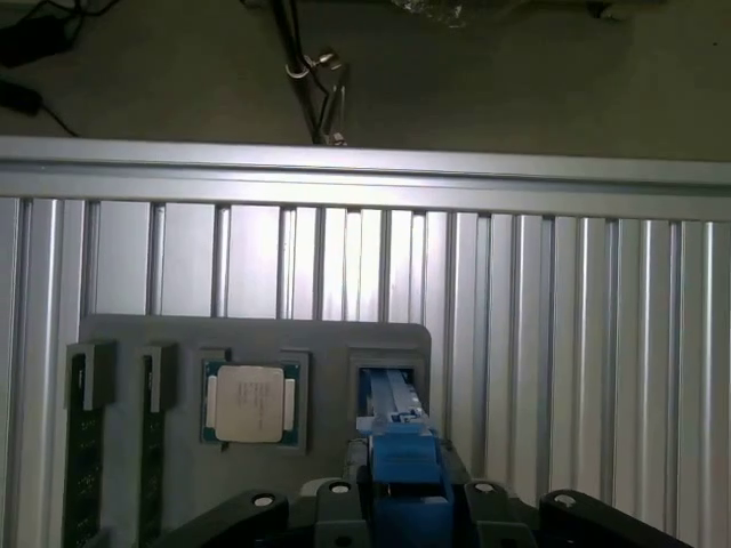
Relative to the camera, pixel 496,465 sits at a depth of 26.9 cm.
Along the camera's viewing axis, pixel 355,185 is 27.2 cm out.
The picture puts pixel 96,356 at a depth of 24.3 cm.
